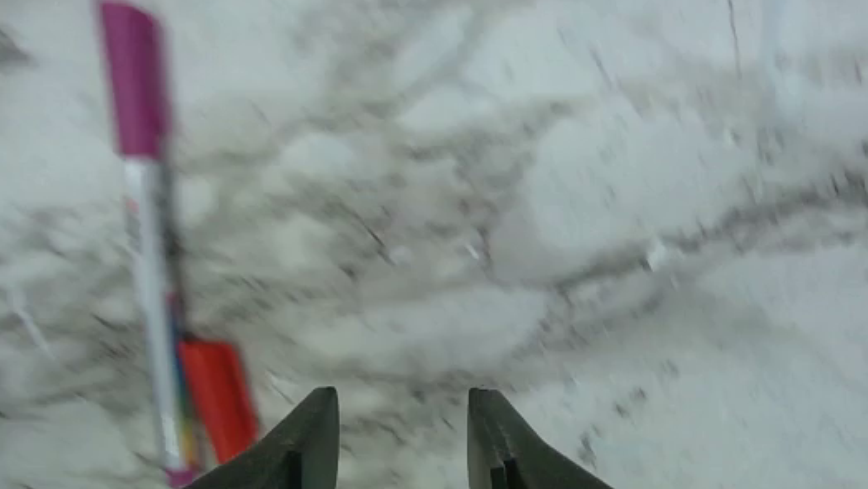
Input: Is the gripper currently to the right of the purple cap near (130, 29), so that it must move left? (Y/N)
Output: Y
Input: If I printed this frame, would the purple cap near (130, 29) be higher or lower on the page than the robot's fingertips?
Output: higher
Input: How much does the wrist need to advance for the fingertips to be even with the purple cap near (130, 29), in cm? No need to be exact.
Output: 9 centimetres
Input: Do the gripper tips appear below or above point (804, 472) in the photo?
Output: above
